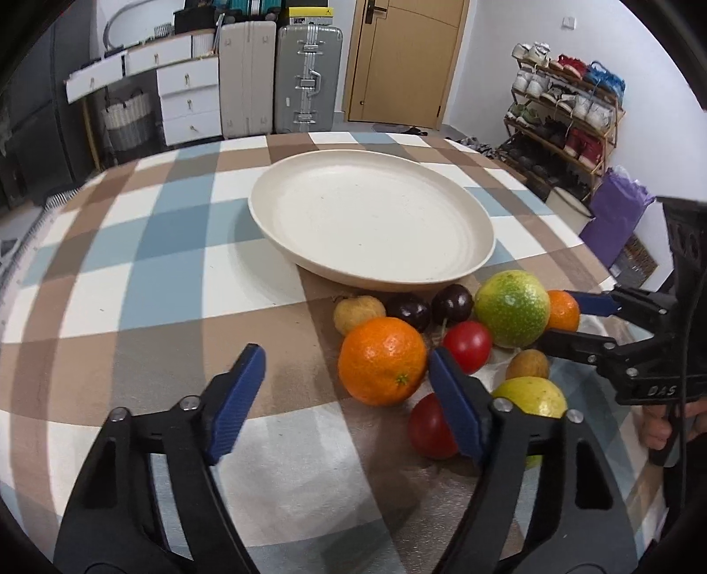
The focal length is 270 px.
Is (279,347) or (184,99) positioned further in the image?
(184,99)

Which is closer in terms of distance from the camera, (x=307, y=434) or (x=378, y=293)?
(x=307, y=434)

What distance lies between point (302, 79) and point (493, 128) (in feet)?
5.00

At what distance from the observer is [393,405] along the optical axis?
0.449 feet

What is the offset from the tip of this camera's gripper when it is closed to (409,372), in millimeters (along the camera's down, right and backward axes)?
(10, 30, 10)

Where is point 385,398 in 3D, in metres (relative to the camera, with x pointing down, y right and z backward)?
(0.057, 0.019, -0.120)

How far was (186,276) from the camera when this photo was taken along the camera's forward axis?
17.9 cm

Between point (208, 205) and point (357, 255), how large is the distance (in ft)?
0.52

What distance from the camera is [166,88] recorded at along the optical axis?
1020 millimetres

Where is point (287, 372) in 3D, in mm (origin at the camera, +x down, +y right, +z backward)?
(53, -33, -144)

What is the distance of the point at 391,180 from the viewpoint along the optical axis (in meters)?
0.29

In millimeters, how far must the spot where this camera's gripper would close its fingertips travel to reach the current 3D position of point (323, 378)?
29

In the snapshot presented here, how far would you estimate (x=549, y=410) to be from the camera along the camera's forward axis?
0.303ft

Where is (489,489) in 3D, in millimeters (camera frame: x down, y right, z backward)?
(46, 31, -40)

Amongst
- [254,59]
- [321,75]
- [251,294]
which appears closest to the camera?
[251,294]

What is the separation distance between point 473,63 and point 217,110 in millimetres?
2138

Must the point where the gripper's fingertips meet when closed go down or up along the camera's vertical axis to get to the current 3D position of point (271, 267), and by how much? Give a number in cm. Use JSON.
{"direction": "up", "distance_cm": 4.2}

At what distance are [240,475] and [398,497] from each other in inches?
3.12

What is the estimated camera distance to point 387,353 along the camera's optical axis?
0.391 feet

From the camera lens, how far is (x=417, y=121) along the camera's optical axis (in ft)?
7.11

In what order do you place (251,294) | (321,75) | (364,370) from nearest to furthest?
(364,370) < (251,294) < (321,75)

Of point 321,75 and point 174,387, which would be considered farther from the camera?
point 321,75

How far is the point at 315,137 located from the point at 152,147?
1.66m

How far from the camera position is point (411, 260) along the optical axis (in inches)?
8.36

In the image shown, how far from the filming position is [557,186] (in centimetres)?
116.3

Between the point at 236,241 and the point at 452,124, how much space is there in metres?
2.70

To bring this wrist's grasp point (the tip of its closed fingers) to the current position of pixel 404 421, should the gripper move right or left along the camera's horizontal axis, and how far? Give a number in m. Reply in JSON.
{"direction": "right", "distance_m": 0.032}
